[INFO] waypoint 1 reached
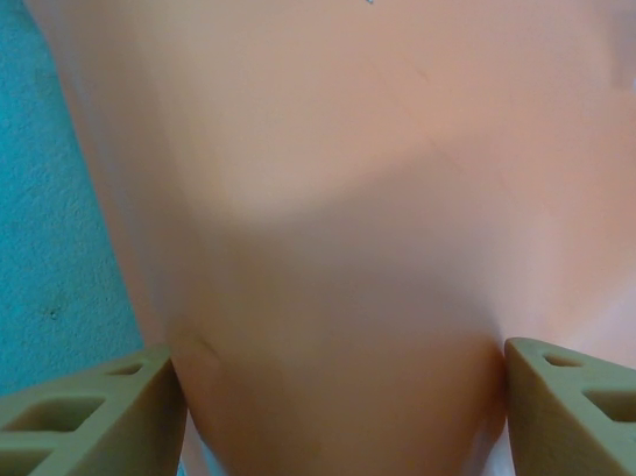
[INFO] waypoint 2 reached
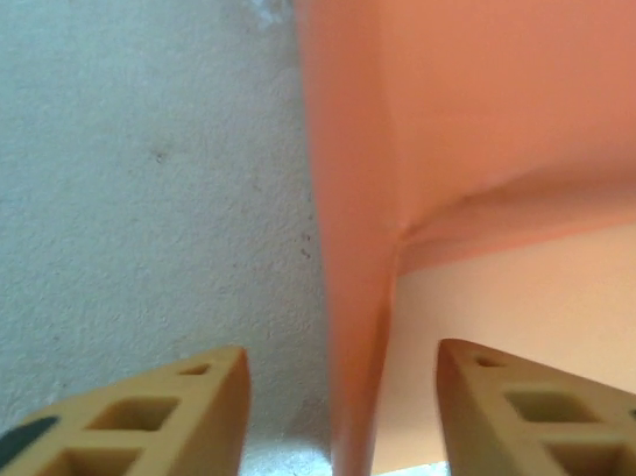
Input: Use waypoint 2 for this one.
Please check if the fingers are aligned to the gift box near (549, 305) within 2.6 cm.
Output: no
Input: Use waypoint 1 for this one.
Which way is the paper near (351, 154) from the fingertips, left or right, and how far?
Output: 0.2 cm right
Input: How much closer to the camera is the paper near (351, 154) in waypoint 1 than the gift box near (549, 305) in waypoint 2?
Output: 4.6 cm
